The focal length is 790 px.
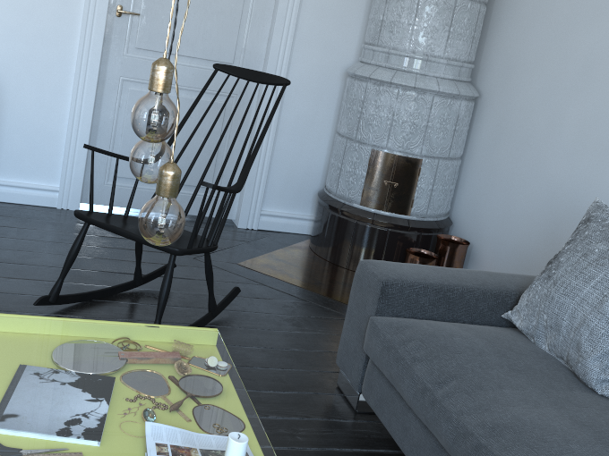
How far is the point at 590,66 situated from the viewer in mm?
3495

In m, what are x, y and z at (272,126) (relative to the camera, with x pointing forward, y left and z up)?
(4.53, 0.18, 0.59)

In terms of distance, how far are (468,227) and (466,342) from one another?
1.94 metres

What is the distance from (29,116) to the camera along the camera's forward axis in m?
4.14

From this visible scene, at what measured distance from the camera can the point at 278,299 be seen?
3.63 meters

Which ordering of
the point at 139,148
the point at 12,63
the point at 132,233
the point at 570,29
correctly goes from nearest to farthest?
the point at 139,148 → the point at 132,233 → the point at 570,29 → the point at 12,63

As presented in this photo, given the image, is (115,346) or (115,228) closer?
(115,228)

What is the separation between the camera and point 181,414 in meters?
10.7

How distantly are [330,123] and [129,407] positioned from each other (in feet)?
22.3

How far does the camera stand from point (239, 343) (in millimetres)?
3067

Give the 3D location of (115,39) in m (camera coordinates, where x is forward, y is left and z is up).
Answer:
(4.20, 1.03, 1.03)

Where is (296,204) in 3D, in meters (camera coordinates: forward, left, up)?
(4.76, 0.05, 0.14)

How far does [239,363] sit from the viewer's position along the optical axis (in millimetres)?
2902

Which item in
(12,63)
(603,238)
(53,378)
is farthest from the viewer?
(53,378)

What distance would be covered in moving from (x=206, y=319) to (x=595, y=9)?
2159mm

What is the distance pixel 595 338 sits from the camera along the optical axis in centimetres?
231

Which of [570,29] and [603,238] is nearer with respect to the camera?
[603,238]

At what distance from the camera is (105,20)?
407 centimetres

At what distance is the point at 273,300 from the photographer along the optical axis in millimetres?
3599

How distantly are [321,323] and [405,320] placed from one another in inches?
36.3

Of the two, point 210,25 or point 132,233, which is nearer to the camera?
point 132,233

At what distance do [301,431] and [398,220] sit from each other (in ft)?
6.11

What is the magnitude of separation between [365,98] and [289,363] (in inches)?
66.6
